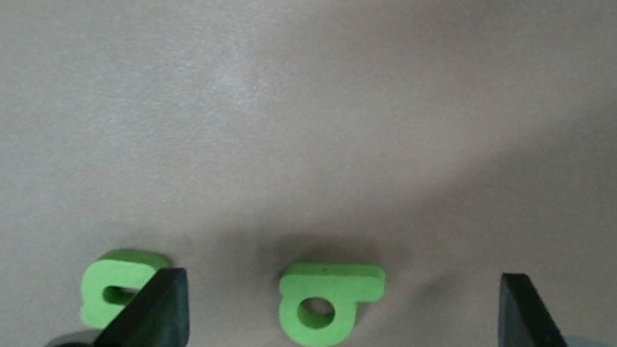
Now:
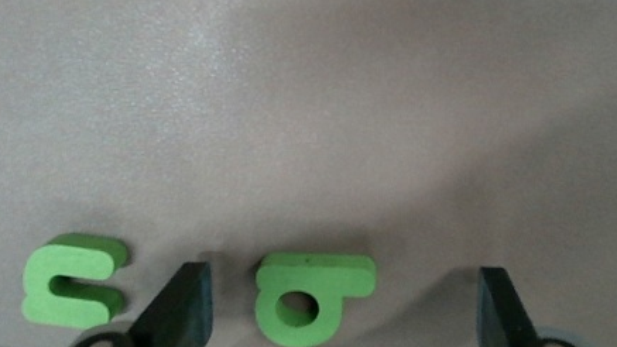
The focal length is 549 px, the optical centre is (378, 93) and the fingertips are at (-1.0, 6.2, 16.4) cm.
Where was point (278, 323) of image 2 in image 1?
[300, 326]
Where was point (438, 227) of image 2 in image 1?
[453, 233]
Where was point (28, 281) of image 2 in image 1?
[85, 291]
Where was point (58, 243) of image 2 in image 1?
[110, 258]
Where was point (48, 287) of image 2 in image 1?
[102, 295]
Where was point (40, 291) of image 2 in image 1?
[95, 299]
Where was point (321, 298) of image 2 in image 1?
[336, 303]
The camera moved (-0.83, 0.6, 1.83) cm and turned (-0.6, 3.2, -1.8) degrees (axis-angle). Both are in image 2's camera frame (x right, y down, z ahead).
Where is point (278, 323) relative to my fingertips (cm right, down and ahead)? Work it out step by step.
Match in image 1: (300, 326)
Lens distortion: small, but there's too little parallax to triangulate reliably
Depth by eye: about 15.0 cm
Right of the camera = (x - centre x) * depth / focal length = (278 - 378) * 15.0 / 549 = -2.7 cm
Down from the camera = (y - centre y) * depth / focal length = (323 - 93) * 15.0 / 549 = 6.3 cm
Offset = (right, down, depth) - fingertips = (-2.7, 6.3, 15.0) - (-1.0, 6.2, 16.4) = (-1.7, 0.1, -1.4) cm
Would closing now pinch that exact spot? yes
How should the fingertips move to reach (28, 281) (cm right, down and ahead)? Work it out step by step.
Match in image 1: (85, 291)
Lens distortion: small
Without the rotation = (85, 291) rotated by (0.6, -3.2, 1.8) degrees = (39, 281)
Shift in x = 39 - 28 = 11 px
Pixels from centre = 39 - 378 = -339 px
Depth = (focal length * move right - pixels from centre * move ahead) / shift = (549 * (-0.83) - (-339) * 1.83) / 11 = (-455.67 - (-620.37)) / 11 = 164.7 / 11 = 15.0 cm
Right of the camera = (x - centre x) * depth / focal length = (28 - 378) * 15.0 / 549 = -9.6 cm
Down from the camera = (y - centre y) * depth / focal length = (281 - 93) * 15.0 / 549 = 5.1 cm
Offset = (right, down, depth) - fingertips = (-9.6, 5.1, 15.0) - (-1.0, 6.2, 16.4) = (-8.6, -1.1, -1.4) cm
Would closing now pinch that exact spot? no
